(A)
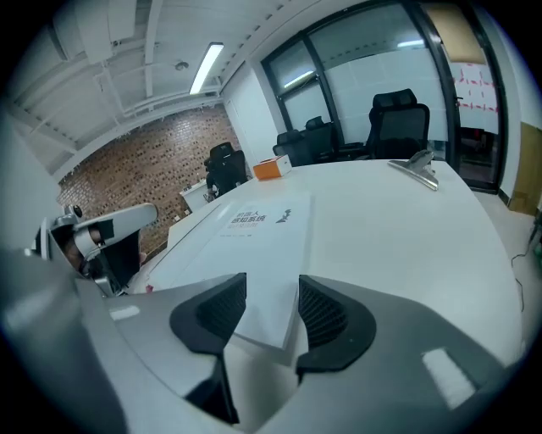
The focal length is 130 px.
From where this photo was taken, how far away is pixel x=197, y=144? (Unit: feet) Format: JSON {"estimate_ft": 7.7}
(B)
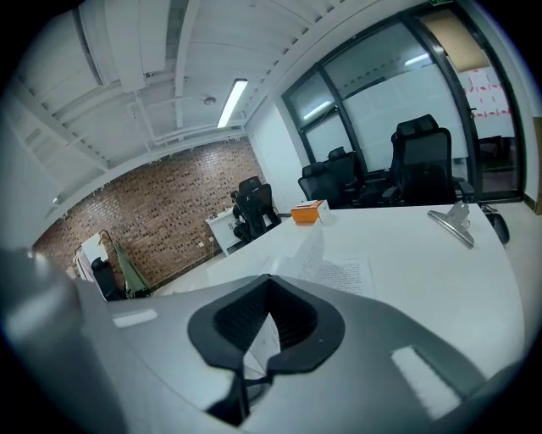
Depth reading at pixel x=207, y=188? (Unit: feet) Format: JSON {"estimate_ft": 8.5}
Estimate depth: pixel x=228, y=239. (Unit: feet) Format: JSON {"estimate_ft": 8.0}
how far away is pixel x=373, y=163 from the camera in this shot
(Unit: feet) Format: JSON {"estimate_ft": 5.1}
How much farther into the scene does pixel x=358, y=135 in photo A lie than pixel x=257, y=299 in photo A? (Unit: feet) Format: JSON {"estimate_ft": 4.6}
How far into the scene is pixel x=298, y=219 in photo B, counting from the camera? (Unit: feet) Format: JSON {"estimate_ft": 1.9}
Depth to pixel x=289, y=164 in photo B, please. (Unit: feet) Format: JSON {"estimate_ft": 8.1}
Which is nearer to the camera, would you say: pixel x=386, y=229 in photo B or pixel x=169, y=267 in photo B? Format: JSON {"estimate": "pixel x=386, y=229 in photo B"}
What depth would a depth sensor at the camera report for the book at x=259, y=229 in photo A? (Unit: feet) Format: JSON {"estimate_ft": 0.7}
